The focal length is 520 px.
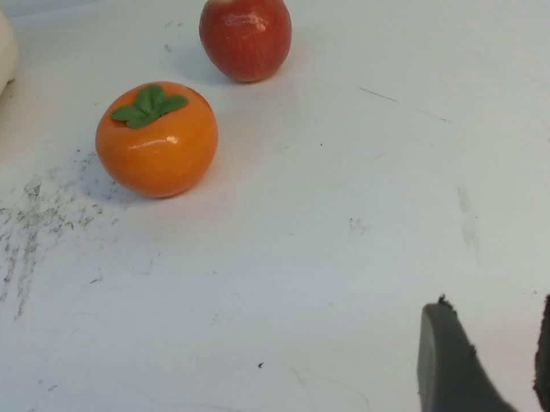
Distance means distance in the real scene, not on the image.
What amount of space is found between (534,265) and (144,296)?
0.22 metres

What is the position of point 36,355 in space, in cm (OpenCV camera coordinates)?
(-13.1, 8.3, 29.1)

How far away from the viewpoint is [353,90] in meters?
0.44

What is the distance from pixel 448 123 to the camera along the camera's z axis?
382 millimetres

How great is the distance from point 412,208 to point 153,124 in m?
0.17

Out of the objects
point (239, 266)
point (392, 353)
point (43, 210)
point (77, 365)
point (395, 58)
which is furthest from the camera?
point (395, 58)

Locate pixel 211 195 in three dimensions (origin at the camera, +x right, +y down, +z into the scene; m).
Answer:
(-0.045, -0.007, 0.370)

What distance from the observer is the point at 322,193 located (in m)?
0.35

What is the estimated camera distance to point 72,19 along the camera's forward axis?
70.2 centimetres

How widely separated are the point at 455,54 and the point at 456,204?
19.7 centimetres

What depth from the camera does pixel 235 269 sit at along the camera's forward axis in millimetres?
311

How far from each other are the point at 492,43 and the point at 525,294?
11.07 inches

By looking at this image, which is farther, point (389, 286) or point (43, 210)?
point (43, 210)

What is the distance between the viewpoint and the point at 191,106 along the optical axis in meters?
0.35

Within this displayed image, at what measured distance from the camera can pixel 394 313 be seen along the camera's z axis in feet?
0.88

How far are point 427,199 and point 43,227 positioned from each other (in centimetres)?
26.6

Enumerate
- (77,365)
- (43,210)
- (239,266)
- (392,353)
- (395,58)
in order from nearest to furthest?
(392,353)
(77,365)
(239,266)
(43,210)
(395,58)

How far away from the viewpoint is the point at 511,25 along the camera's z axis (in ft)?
1.57

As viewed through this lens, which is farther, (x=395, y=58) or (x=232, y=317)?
(x=395, y=58)

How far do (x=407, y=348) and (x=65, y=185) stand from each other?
0.29m

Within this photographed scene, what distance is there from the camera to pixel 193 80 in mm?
508

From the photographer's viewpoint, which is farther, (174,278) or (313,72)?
(313,72)

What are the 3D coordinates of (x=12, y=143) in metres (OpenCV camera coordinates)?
(-0.234, -0.055, 0.477)
